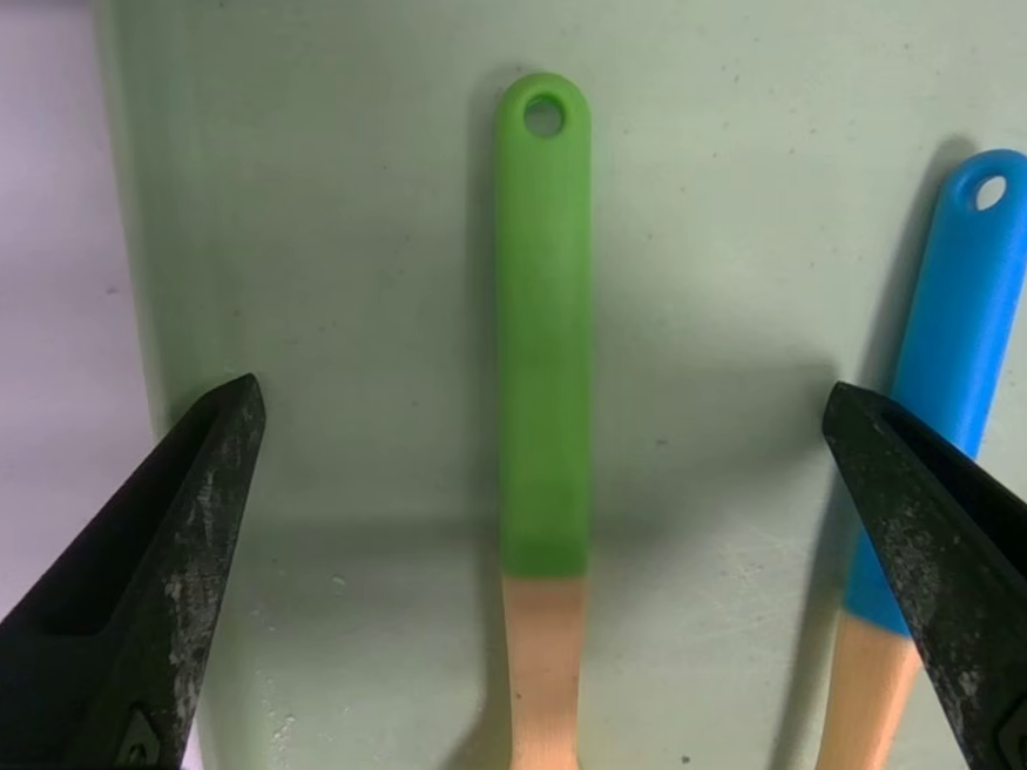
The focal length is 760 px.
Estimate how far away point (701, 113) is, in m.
0.12
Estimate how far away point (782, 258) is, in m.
0.12
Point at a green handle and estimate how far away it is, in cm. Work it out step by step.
Pixel: (540, 160)
Opposite edges: (542, 74), (545, 578)
Span in the image = sqrt((545 - 542)^2 + (578 - 74)^2) = 504 px
Actual span ≈ 7.9 cm
Depth = focal length * actual span / span in the image = 760 * 7.9 / 504 = 11.9 cm
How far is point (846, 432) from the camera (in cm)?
11.8
